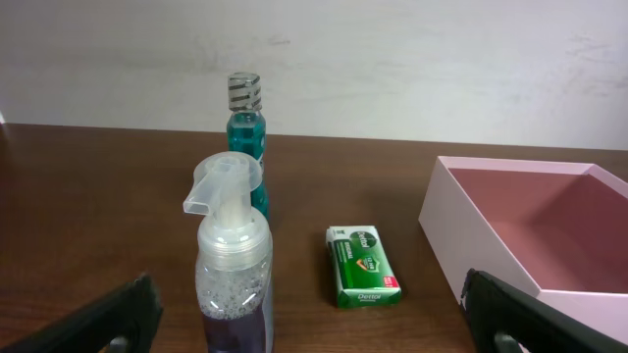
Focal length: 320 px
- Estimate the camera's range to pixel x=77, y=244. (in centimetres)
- 34.1 centimetres.
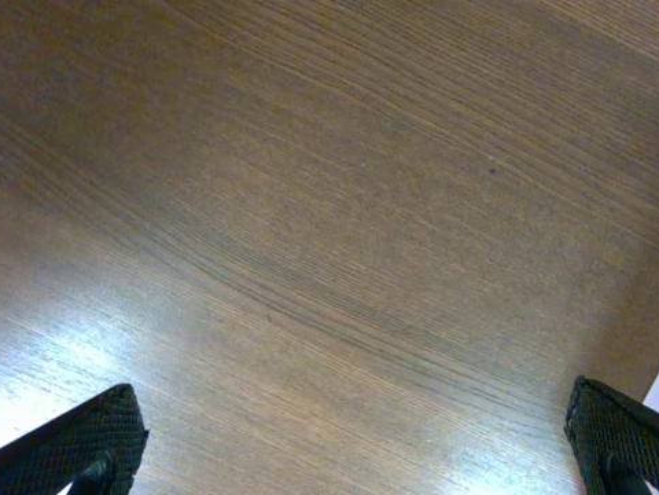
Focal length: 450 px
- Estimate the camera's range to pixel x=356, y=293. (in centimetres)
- 33.2 centimetres.
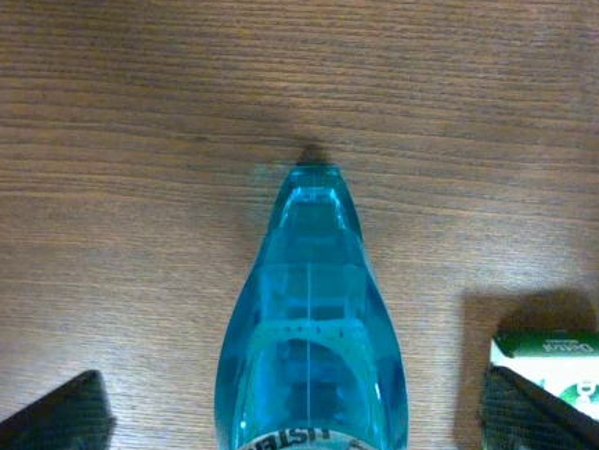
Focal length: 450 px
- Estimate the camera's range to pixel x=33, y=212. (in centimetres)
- 21.4 centimetres.
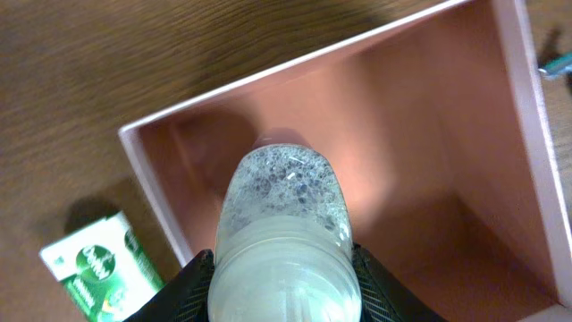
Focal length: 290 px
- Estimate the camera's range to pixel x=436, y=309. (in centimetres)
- 20.3 centimetres.
